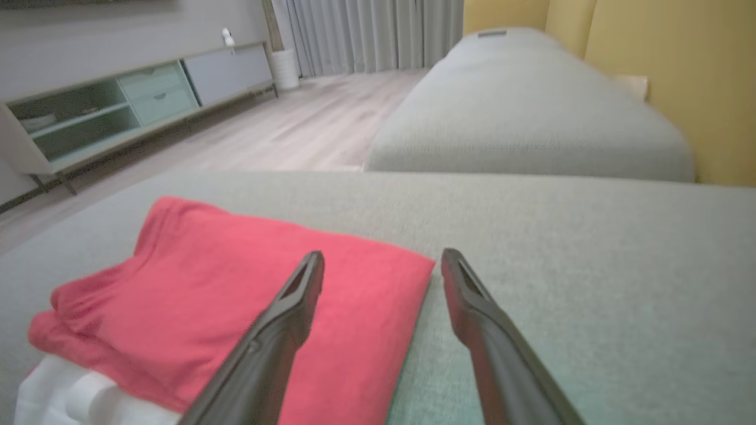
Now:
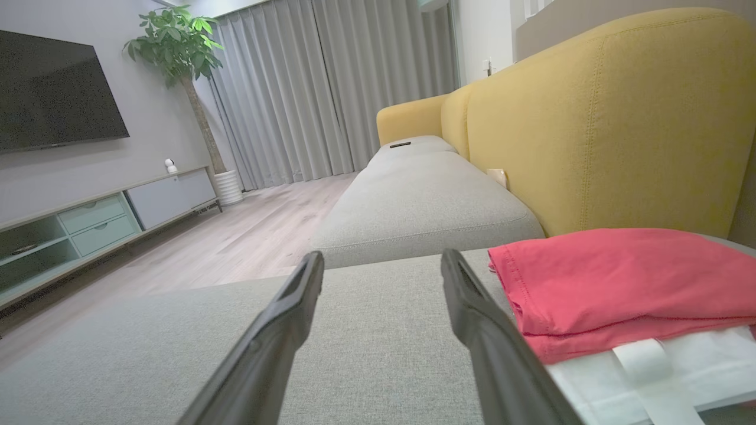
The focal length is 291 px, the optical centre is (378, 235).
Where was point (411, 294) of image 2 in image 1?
[544, 228]
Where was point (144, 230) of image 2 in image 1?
[201, 106]
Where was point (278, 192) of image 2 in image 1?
[336, 82]
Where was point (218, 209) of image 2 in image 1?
[274, 93]
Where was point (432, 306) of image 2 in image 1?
[584, 254]
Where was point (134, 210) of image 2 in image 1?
[191, 82]
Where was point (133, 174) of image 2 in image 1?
[190, 42]
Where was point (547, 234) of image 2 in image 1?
[699, 176]
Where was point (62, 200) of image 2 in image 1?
[122, 64]
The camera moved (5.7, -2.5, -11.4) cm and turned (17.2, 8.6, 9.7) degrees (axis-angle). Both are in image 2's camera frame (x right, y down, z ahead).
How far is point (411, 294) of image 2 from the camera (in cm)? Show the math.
In image 1: (544, 228)
Lens distortion: small
Corrected for the turn = (544, 228) rotated by (-17.2, -8.6, -9.7) degrees = (497, 291)
Parallax in x = 497 − 411 = 86 px
Pixels from centre = 497 − 378 = 119 px
Depth = (focal length × move right − pixels from centre × move ahead) ÷ parallax = (291 × 5.7 − 119 × (-11.4)) ÷ 86 = (1658.7 − (-1356.6)) ÷ 86 = 3015.3 ÷ 86 = 35.1 cm
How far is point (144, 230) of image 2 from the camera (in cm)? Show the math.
In image 1: (201, 106)
Lens distortion: small
Corrected for the turn = (201, 106) rotated by (-17.2, -8.6, -9.7) degrees = (137, 228)
Parallax in x = 137 − 144 = -7 px, too small to triangulate
Depth ≈ 214.9 cm
